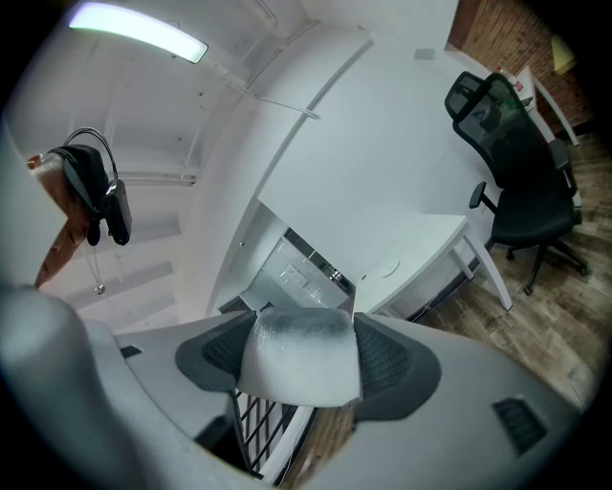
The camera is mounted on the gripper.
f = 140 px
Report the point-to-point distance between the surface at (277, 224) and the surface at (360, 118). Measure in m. 3.24 meters.
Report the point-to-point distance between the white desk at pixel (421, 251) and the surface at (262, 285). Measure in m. 4.84 meters.
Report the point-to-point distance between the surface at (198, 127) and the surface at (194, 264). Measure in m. 2.42 meters.
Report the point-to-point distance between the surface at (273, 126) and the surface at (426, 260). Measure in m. 1.78 meters.
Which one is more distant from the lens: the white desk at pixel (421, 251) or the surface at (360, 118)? The surface at (360, 118).
